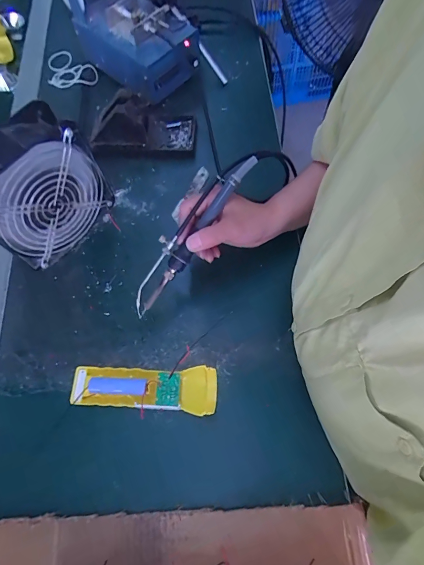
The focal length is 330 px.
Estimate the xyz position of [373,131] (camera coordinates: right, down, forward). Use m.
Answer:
(0.128, -0.119, 0.268)

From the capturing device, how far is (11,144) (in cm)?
34.0

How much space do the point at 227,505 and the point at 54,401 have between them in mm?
226

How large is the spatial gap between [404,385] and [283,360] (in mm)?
182

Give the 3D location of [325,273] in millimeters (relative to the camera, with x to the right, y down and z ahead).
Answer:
(102, -7, 298)

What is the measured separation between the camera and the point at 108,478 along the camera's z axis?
1.129 ft

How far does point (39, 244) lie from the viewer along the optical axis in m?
0.409

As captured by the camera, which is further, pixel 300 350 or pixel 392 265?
pixel 300 350

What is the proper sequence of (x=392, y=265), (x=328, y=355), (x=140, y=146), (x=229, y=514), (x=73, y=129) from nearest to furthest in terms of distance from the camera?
1. (x=392, y=265)
2. (x=328, y=355)
3. (x=229, y=514)
4. (x=73, y=129)
5. (x=140, y=146)

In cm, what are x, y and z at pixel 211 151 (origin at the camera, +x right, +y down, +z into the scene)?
(-0.2, -22.0, 57.1)

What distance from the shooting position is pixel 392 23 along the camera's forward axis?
268 mm

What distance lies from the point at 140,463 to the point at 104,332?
159mm

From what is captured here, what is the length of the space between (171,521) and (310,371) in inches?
8.09

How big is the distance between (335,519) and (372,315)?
22.7 centimetres

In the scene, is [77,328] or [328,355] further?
[77,328]

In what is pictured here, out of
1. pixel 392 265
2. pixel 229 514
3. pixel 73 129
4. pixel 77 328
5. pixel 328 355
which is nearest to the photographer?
pixel 392 265

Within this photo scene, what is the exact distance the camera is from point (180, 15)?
1.816 feet

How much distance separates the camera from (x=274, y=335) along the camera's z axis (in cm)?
40.1

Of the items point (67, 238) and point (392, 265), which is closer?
point (392, 265)

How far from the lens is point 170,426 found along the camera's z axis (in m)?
0.362

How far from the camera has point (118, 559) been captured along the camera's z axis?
30.6 cm

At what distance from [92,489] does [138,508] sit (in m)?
0.055

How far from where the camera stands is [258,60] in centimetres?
62.0
